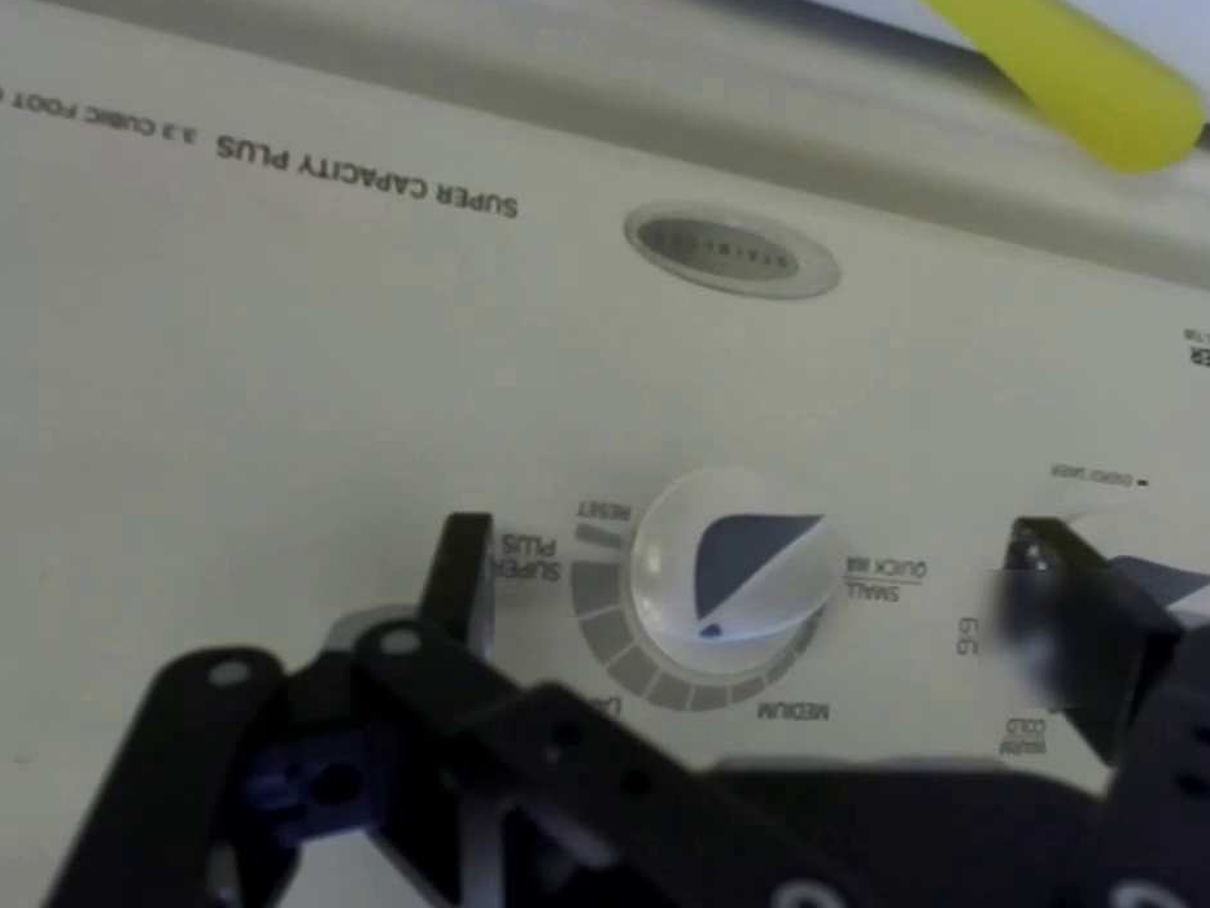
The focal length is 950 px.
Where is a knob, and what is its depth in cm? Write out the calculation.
Pixel: (733, 575)
Edge pixels: (657, 497), (793, 633)
Size in pixels = sqrt((793 - 657)**2 + (633 - 497)**2) = 192 px
Real size ~ 3.5 cm
Distance = focal length * real size / size in pixels = 950 * 3.5 / 192 = 17.3 cm
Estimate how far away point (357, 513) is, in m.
0.159
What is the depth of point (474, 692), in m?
0.102
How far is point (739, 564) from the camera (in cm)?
16.3
